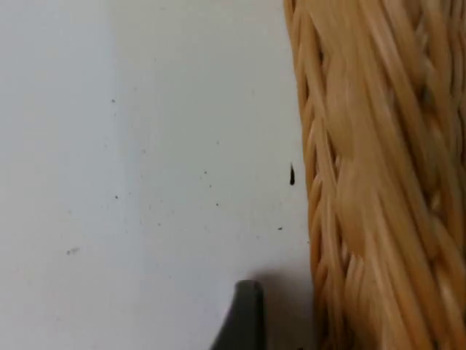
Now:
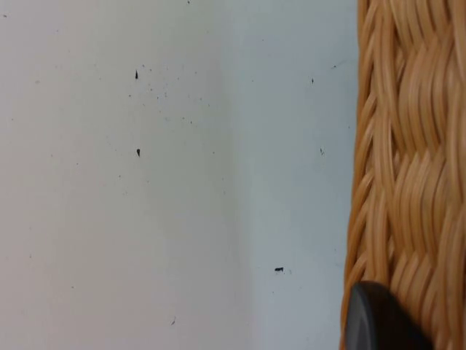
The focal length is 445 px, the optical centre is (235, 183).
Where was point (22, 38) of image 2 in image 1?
[22, 132]
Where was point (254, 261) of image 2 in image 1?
out of view
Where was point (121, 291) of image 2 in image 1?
out of view
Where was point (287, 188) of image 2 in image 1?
out of view
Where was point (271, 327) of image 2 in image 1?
out of view
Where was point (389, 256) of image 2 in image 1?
moved
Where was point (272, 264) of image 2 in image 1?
out of view
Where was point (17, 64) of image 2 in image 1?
[15, 209]
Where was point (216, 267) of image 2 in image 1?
out of view
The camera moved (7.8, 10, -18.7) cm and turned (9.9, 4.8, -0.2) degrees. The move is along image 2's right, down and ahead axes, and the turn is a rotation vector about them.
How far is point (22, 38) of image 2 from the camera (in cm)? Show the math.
Same point in image 1: (22, 132)
Lens distortion: small
Corrected for the turn = (22, 132) rotated by (-9.9, -4.8, 0.2) degrees = (-25, 208)
Parallax in y = 208 - 38 = 170 px
Pixels from centre = 208 - 183 = 25 px
Depth = (focal length * move down - pixels from centre * move ahead) / parallax = (445 * 10 - 25 * (-18.7)) / 170 = (4450 - (-467.5)) / 170 = 4917.5 / 170 = 28.9 cm
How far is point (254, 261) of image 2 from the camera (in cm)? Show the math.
Same point in image 1: out of view, so can't triangulate
Estimated depth: about 35.5 cm
